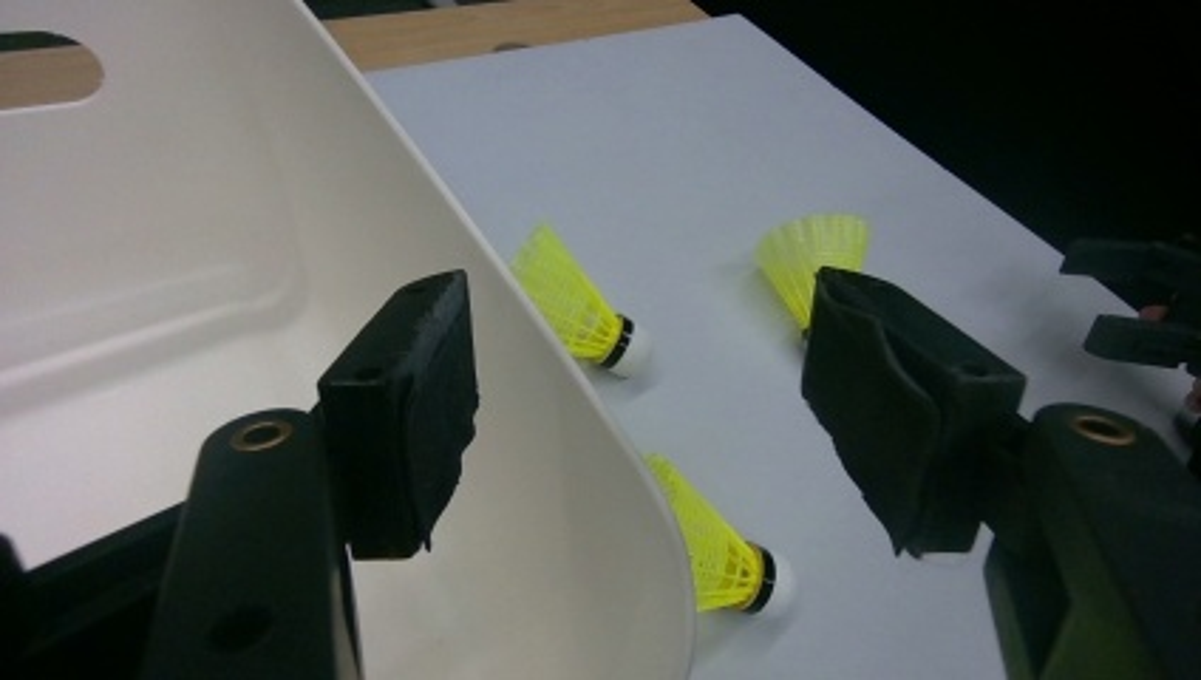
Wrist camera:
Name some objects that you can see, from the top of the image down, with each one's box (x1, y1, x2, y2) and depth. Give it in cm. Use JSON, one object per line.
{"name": "white plastic bin", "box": [0, 0, 694, 680], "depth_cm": 25.9}
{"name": "yellow shuttlecock", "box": [756, 212, 870, 332], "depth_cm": 33.9}
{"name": "yellow shuttlecock", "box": [510, 224, 651, 377], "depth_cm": 26.4}
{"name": "yellow shuttlecock", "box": [646, 453, 793, 612], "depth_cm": 22.8}

